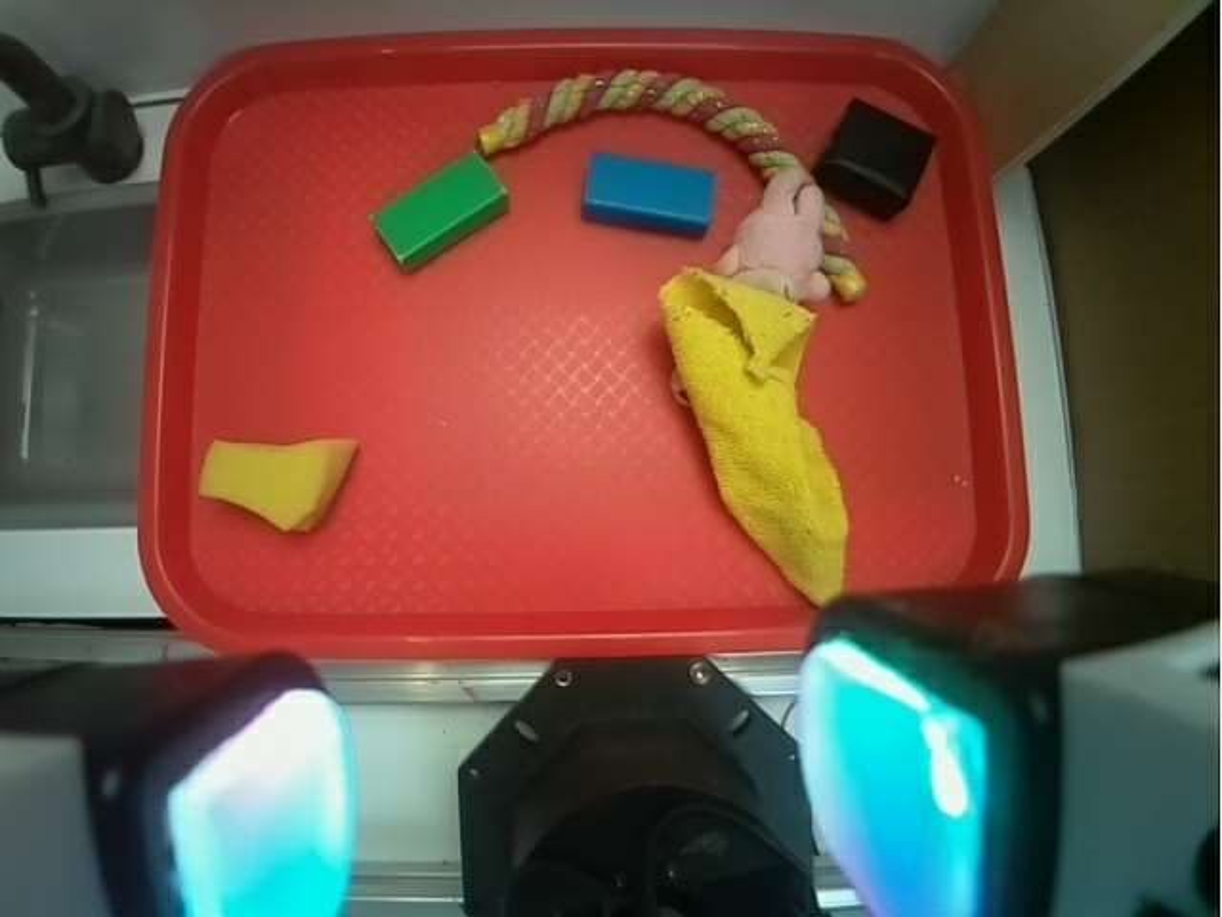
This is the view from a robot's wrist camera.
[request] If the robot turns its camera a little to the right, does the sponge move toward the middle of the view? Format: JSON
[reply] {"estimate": "no"}
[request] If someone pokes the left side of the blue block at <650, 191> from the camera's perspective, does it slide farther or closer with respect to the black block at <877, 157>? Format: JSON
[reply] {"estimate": "closer"}
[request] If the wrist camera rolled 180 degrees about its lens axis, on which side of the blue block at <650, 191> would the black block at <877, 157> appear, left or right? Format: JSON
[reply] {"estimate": "left"}
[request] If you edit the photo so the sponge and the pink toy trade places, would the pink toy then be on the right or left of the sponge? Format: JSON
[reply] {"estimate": "left"}
